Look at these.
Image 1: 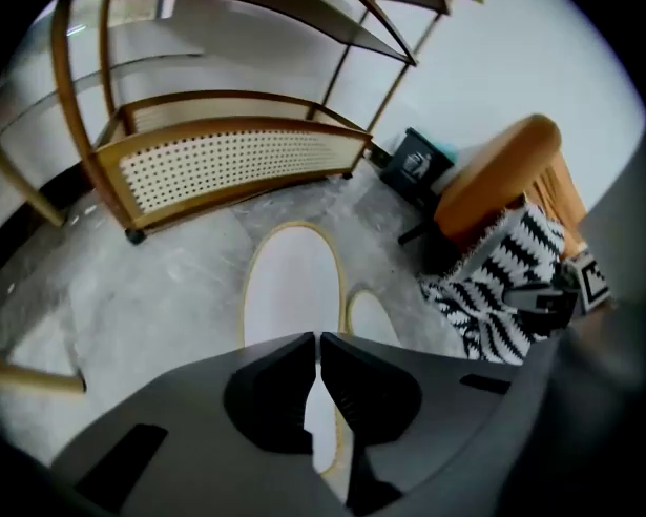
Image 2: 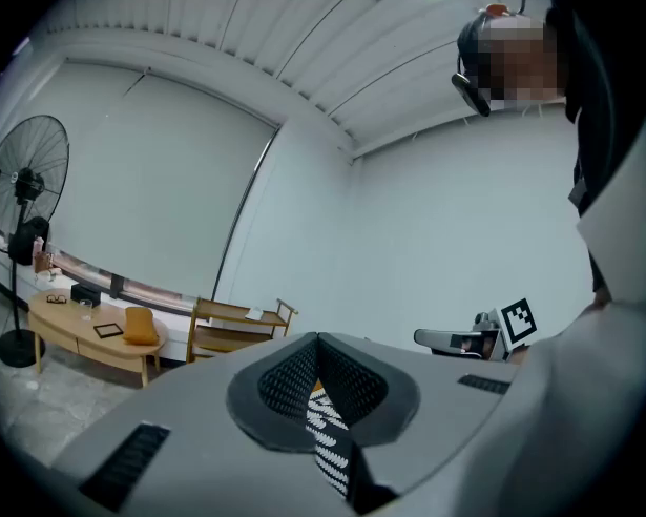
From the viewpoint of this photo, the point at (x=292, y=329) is 1510mm away.
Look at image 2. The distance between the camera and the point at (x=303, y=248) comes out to 1538mm.
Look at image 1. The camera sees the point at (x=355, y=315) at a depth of 295mm.
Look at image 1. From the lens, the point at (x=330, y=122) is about 483mm away.
